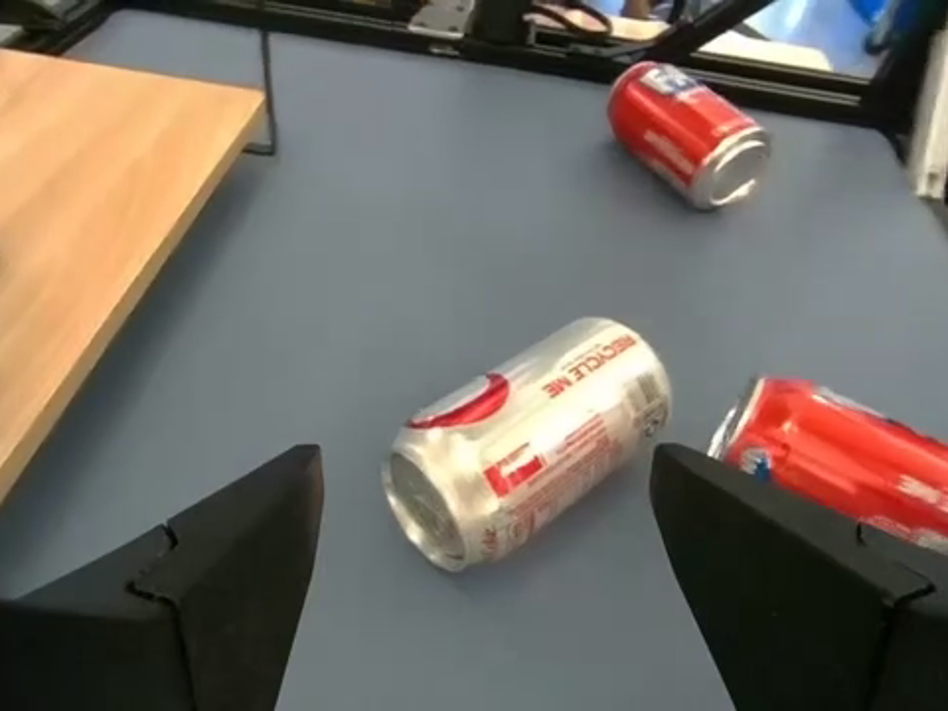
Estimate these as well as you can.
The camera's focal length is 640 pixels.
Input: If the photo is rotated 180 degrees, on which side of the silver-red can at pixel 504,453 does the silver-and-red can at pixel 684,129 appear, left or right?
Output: Left.
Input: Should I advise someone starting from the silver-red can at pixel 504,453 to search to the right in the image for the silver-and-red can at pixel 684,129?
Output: Yes.
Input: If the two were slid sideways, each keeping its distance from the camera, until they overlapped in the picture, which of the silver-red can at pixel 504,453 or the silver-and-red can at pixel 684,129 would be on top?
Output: The silver-red can.
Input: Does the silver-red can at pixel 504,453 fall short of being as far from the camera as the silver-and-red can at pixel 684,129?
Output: Yes.
